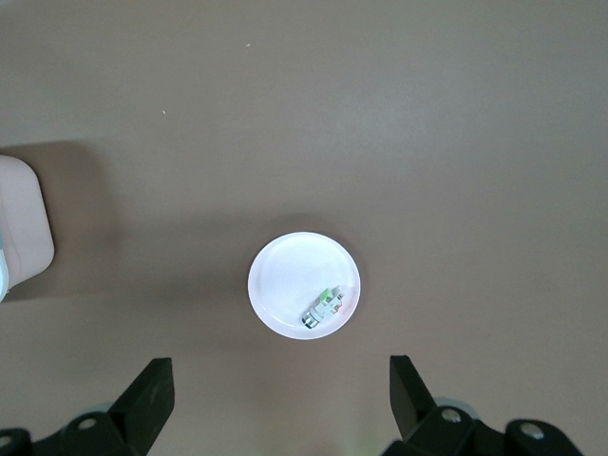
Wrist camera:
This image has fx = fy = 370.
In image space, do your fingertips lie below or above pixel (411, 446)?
above

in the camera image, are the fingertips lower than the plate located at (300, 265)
yes

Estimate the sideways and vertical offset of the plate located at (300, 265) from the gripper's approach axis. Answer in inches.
0.2 inches right / 2.0 inches down

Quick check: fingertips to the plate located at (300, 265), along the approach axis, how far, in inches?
17.5 inches

